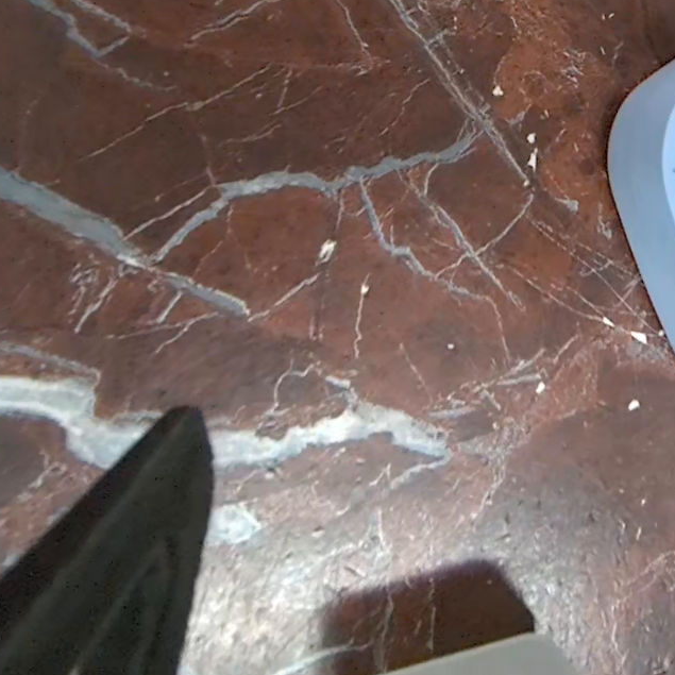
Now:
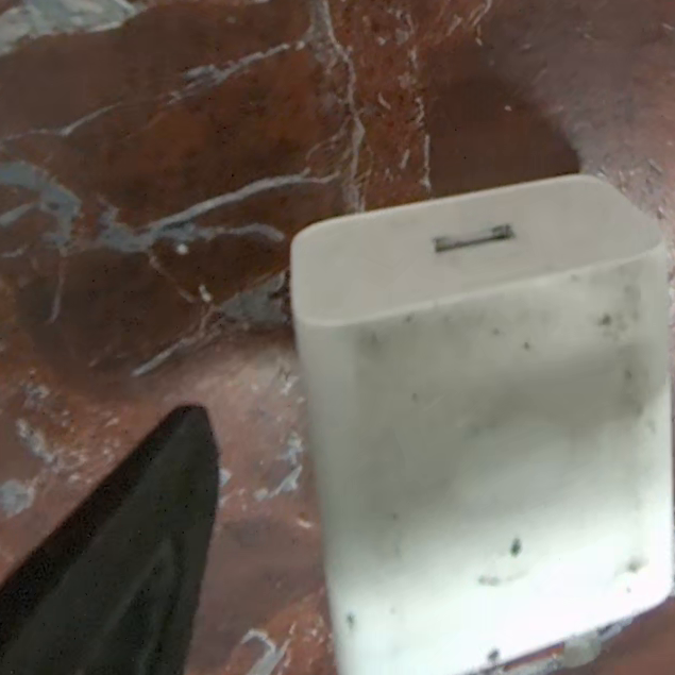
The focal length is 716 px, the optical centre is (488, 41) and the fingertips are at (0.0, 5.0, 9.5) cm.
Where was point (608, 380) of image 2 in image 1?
out of view
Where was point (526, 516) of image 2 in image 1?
out of view
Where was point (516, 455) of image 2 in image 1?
out of view
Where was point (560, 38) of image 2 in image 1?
[527, 526]
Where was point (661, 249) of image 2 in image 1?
out of view
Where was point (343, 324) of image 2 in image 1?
out of view
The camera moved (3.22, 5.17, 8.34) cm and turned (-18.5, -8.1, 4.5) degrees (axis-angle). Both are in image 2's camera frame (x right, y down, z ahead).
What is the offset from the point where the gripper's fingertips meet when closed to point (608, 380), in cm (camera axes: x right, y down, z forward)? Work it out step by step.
In image 1: out of view, so can't triangulate
Depth by eye ≈ 10.3 cm
Right of the camera ≈ 1.7 cm
Down from the camera ≈ 4.6 cm
From the fingertips = (right, down, depth) - fingertips = (1.7, 4.6, 10.3) - (0.0, 5.0, 9.5) = (1.7, -0.4, 0.8) cm
If I closed now, would that point be between the fingertips? maybe
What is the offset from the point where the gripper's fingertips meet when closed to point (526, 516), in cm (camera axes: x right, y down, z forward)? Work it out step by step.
In image 1: out of view, so can't triangulate
Depth by eye ≈ 10.3 cm
Right of the camera ≈ 0.5 cm
Down from the camera ≈ 6.4 cm
From the fingertips = (right, down, depth) - fingertips = (0.5, 6.4, 10.3) - (0.0, 5.0, 9.5) = (0.5, 1.4, 0.8) cm
If I closed now, would that point be between the fingertips? maybe
